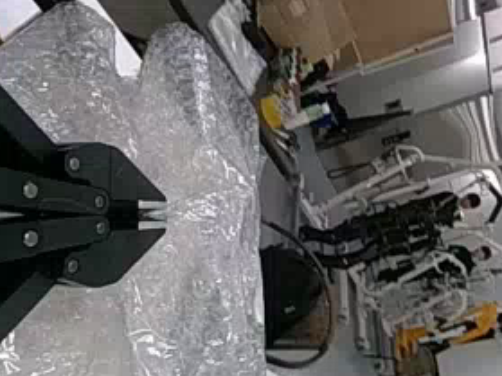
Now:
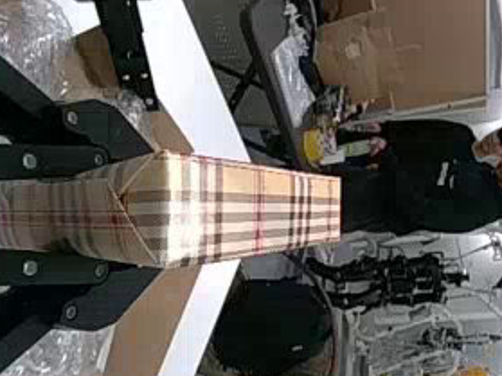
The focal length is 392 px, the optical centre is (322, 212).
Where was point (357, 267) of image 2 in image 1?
[349, 225]
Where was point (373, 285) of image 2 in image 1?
[368, 240]
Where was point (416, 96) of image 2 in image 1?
[382, 44]
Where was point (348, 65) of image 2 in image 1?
[296, 24]
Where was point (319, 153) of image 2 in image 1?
[280, 118]
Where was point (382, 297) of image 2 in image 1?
[380, 251]
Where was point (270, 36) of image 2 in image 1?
[204, 6]
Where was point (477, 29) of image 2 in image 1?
out of view
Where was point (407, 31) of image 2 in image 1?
out of view
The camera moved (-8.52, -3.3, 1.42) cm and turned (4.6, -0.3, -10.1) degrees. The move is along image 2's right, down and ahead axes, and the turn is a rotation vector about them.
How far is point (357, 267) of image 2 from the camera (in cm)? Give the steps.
Match in image 1: (349, 225)
Lens distortion: small
Without the rotation = (349, 225) rotated by (-4.6, 0.3, 10.1) degrees = (346, 261)
Disparity in x = 346 − 357 = -11 px
Pixels from centre = 346 − 322 = 24 px
Depth = (focal length × move right − pixels from centre × move ahead) ÷ disparity = (392 × (-8.52) − 24 × 1.42) ÷ (-11) = (-3339.84 − 34.08) ÷ (-11) = -3373.92 ÷ (-11) = 306.7 cm
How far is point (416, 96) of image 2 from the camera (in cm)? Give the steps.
Match in image 1: (382, 44)
Lens distortion: small
Without the rotation = (382, 44) rotated by (-4.6, 0.3, 10.1) degrees = (407, 93)
Disparity in x = 407 − 416 = -9 px, too small to triangulate
Depth by eye ≈ 372.7 cm
